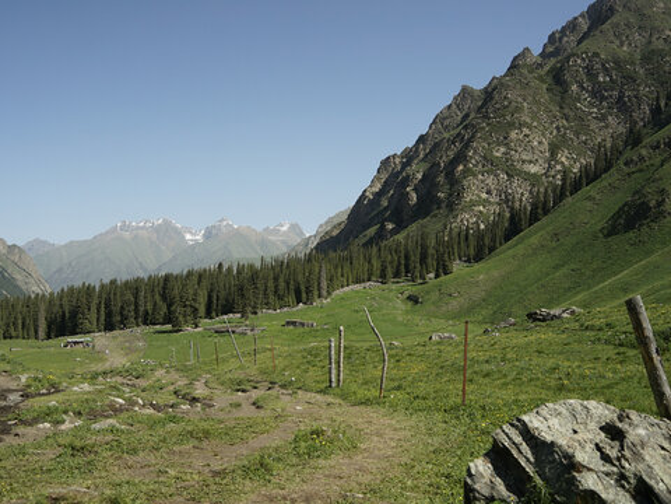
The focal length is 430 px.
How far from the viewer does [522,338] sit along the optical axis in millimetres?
39687

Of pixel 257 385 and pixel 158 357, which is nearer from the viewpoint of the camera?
pixel 257 385

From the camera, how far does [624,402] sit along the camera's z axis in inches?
759

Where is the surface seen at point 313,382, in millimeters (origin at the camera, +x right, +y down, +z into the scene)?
(-1874, 10673, 34833)

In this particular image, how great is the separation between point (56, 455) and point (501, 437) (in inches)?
656

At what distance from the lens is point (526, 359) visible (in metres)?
30.5

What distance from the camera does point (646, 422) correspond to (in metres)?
9.56

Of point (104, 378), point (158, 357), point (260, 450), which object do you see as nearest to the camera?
point (260, 450)

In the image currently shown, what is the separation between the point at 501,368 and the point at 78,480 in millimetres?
24694

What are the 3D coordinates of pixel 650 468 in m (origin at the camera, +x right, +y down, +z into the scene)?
(5.80, 4.01, 8.45)

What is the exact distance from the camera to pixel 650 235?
81889mm

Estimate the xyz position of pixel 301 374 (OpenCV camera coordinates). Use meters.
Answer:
(-3.24, 11.18, 38.89)

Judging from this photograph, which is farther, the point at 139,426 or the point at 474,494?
the point at 139,426

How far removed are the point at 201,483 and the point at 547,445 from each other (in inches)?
385

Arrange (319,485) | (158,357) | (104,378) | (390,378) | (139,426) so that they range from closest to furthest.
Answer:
(319,485)
(139,426)
(390,378)
(104,378)
(158,357)

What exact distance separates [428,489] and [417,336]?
54186 mm

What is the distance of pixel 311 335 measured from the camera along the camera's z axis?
245ft

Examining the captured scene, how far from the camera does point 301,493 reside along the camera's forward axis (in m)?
12.2

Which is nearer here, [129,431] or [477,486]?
[477,486]

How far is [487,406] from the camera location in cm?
2115

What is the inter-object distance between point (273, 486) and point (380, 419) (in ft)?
33.9

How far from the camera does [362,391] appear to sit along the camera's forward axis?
29.0 metres

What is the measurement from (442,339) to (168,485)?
4180 cm
